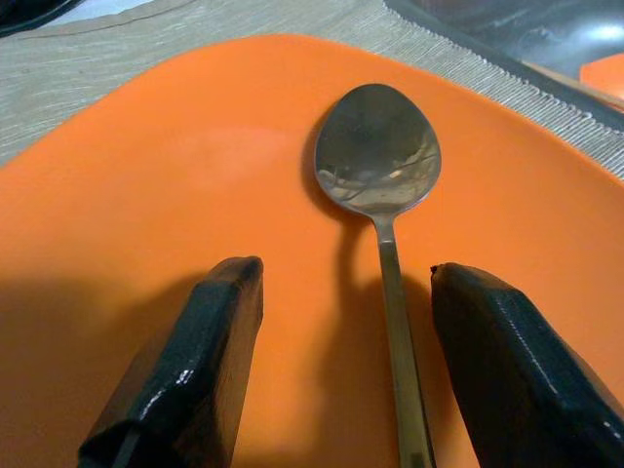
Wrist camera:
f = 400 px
(1) Given 13 centimeters, is the spot at pixel x=352, y=43 nearer the camera than that? True or false?
Solution: False
(2) For this image, determine the depth of the spoon @ x=379, y=167. No need to be exact.
Solution: The distance between the lens and the spoon @ x=379, y=167 is 13 centimeters.
(3) What depth would a depth sensor at the camera report for the spot at pixel x=402, y=321? No need to be exact.
Solution: The distance from the camera to the spot at pixel x=402, y=321 is 10 centimeters.
